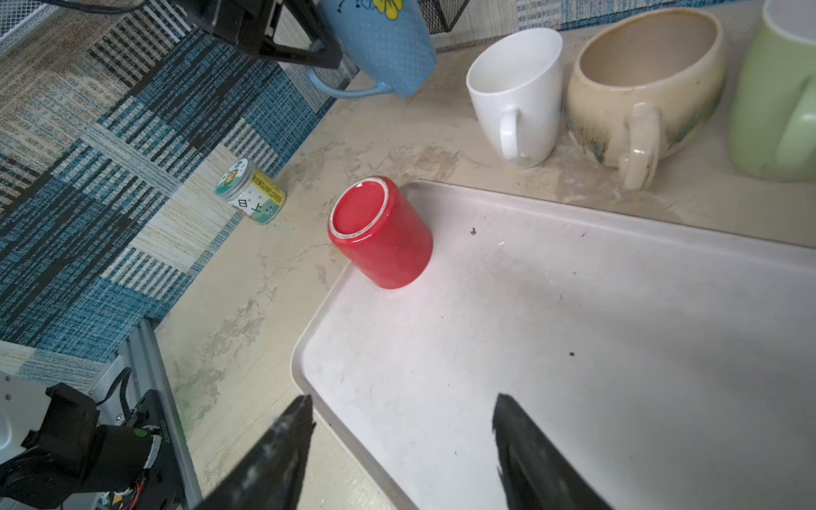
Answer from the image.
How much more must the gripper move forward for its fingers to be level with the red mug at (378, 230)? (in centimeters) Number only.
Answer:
18.4
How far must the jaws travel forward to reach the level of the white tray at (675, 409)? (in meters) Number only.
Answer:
0.056
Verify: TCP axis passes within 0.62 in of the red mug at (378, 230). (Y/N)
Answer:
N
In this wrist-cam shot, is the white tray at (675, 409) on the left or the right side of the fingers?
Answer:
right
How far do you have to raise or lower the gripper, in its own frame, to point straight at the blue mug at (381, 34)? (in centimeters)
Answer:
13.4 up
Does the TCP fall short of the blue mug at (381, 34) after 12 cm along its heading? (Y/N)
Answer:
Y
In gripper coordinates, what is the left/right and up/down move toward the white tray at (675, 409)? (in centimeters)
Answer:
16.7 right, then 7.2 down
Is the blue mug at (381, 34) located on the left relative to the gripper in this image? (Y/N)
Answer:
Y
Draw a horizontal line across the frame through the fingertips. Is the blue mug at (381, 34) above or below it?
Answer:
above
